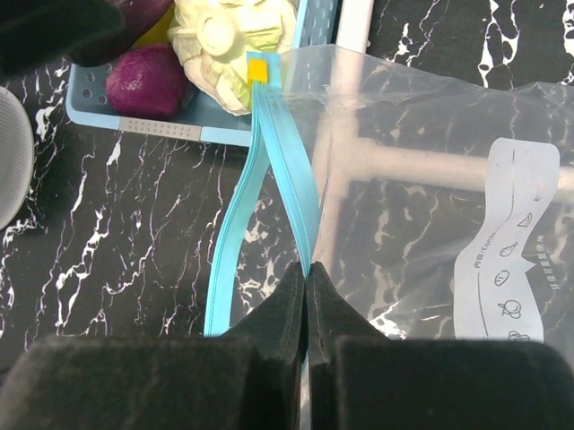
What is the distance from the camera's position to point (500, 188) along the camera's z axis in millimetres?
281

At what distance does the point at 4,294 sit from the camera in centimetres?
50.1

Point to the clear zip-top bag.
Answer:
(432,117)

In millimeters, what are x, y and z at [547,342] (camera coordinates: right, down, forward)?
(187, 92, 265)

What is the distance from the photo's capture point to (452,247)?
0.967 feet

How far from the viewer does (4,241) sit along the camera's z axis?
0.504m

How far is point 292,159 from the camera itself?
133 millimetres

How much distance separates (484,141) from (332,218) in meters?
0.132

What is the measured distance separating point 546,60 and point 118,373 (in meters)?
0.341

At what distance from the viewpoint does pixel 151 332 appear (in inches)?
16.01

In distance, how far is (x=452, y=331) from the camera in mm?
291

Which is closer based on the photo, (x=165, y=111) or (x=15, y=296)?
(x=165, y=111)

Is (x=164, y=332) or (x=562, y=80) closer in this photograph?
(x=562, y=80)

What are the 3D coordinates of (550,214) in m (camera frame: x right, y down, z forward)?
(0.189, 0.000, 0.267)

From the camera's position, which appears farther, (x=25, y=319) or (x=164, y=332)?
(x=25, y=319)

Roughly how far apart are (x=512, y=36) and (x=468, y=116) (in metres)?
0.067

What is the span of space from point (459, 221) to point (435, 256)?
3.3 centimetres

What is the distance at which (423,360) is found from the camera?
32 mm
